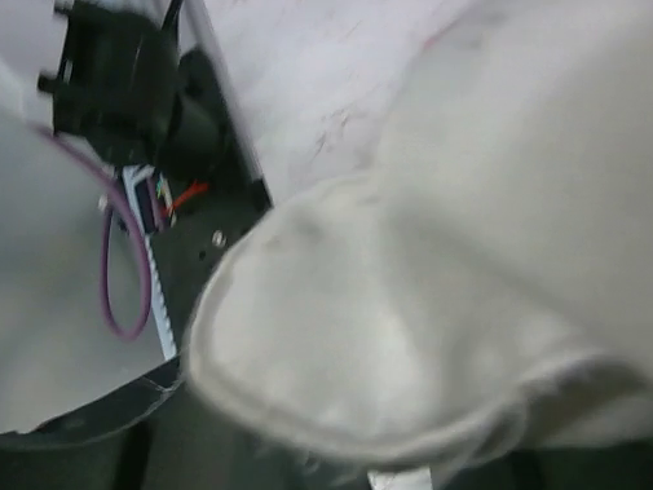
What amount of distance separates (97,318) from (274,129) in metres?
0.230

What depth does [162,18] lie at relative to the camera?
1.644ft

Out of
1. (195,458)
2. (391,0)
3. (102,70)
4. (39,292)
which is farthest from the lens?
(39,292)

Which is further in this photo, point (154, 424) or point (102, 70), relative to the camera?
point (102, 70)

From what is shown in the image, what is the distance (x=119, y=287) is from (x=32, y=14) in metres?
0.230

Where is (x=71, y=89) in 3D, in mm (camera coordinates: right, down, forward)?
(-148, -90, 296)

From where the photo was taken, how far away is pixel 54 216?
19.78 inches

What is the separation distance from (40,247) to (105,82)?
0.869 ft

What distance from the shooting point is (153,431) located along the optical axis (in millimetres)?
70

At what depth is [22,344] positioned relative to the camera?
1.571 feet

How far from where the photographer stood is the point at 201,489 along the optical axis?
0.087 m

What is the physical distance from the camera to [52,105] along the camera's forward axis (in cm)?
29.7

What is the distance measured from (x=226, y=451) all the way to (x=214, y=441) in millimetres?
13

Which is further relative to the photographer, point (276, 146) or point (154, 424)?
point (276, 146)

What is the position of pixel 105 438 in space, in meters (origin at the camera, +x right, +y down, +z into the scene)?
(-0.028, 0.025, 0.064)

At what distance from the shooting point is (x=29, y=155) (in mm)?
537

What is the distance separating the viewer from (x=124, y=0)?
0.529 meters

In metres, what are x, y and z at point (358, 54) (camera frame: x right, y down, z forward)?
(0.026, -0.152, 0.406)

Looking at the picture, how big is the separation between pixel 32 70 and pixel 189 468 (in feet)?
0.945

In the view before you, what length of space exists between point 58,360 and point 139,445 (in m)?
0.459

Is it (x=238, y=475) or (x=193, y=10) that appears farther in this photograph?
(x=193, y=10)

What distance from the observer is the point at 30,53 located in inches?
11.43

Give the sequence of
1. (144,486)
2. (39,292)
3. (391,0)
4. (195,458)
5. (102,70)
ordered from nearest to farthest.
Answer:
1. (144,486)
2. (195,458)
3. (102,70)
4. (391,0)
5. (39,292)
